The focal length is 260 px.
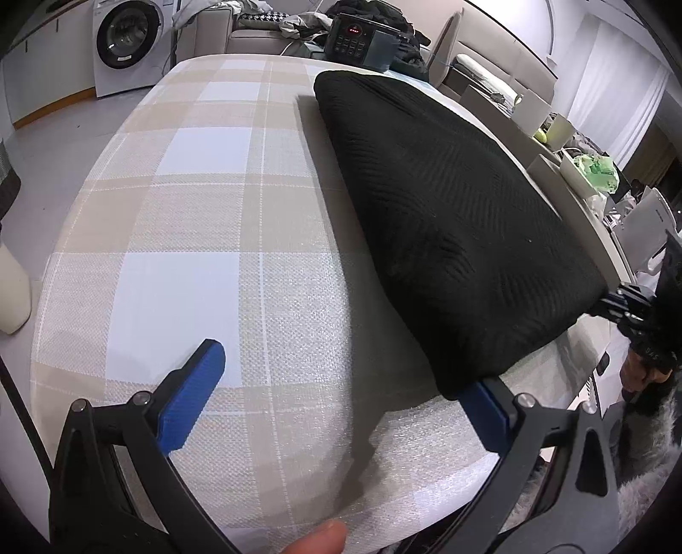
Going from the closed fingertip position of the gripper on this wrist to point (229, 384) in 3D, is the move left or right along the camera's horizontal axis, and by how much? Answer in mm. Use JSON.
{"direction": "left", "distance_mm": 54}

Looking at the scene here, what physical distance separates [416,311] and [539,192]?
21.99 inches

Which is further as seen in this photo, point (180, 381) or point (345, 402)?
point (345, 402)

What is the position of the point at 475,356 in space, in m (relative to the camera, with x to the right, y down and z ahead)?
(0.061, 0.037, 0.099)

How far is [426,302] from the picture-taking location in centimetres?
12.5

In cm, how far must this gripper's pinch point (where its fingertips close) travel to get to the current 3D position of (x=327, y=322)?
2.6

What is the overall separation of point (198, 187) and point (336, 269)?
0.129 metres

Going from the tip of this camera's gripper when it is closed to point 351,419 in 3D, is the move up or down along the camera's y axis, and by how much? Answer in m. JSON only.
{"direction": "down", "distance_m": 0.046}

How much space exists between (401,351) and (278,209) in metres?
0.134

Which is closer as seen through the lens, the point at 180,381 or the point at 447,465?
the point at 180,381

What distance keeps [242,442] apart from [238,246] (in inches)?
4.71

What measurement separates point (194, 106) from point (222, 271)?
0.261 meters

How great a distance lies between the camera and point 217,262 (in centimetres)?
15.6

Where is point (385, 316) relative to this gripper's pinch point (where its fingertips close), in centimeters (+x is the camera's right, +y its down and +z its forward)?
(3.4, -0.5, 3.9)

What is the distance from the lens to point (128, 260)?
13.9 cm

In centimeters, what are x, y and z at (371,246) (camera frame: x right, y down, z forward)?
(2.3, -1.6, 16.4)

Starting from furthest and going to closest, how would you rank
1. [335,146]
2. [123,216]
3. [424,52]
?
1. [424,52]
2. [335,146]
3. [123,216]

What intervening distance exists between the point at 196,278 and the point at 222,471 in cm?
11.2

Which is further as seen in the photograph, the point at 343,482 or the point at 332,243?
the point at 332,243

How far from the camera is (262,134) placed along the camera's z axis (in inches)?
9.71

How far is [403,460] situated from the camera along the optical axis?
4.77 inches

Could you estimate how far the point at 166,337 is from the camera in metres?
0.124

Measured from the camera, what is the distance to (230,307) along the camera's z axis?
0.144 meters

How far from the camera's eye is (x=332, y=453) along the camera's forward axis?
116mm

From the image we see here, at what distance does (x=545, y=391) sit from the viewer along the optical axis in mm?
174

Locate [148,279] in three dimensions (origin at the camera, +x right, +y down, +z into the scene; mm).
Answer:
(-117, 5, 137)

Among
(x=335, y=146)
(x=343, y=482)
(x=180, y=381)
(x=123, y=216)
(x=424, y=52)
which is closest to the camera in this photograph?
(x=180, y=381)
